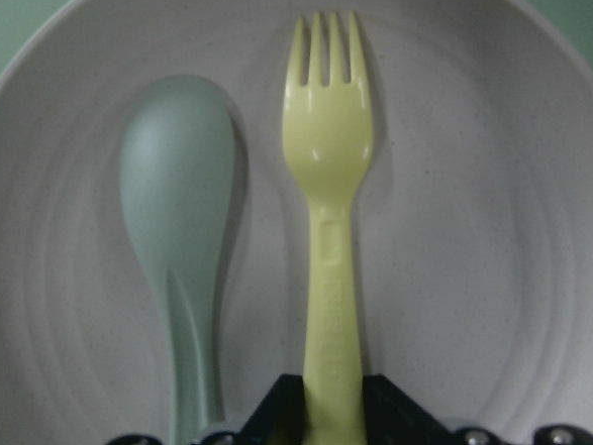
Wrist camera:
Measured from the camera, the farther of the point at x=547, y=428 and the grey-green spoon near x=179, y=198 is the grey-green spoon near x=179, y=198.
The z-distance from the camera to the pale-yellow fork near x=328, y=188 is 0.142 metres.
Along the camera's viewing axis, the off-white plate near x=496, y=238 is 0.150 metres out.
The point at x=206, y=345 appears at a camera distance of 0.152 metres.
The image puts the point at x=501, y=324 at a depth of 0.151 metres.
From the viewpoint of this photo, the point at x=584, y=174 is 0.136 metres away.
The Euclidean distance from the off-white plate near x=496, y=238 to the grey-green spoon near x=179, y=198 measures 0.102 metres.
